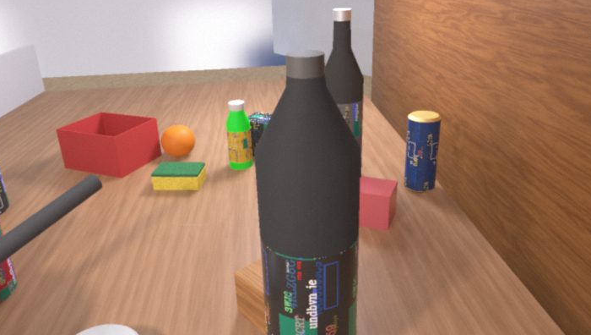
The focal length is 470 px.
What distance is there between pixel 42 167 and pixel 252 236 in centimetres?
54.6

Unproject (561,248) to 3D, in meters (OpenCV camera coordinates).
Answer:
(0.356, 0.108, 0.643)

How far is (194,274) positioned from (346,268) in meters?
0.291

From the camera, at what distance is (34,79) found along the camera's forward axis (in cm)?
153.7

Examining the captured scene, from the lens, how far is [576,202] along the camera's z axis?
23.80 inches

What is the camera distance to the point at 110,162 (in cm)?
91.1

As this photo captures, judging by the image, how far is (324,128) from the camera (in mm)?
356

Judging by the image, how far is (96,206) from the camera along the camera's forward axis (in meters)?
0.808

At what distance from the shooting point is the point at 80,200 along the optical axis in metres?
0.552

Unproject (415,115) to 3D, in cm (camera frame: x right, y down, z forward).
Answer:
(19.9, -8.6, 78.4)

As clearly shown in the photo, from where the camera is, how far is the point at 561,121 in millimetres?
624

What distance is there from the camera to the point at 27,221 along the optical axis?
506 mm

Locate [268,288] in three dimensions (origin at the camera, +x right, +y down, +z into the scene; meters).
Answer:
(-0.024, 0.107, 0.419)

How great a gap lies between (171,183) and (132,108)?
1.990 feet

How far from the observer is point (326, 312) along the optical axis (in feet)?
1.330

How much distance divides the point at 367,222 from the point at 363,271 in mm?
112

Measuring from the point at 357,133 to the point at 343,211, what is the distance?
0.474m
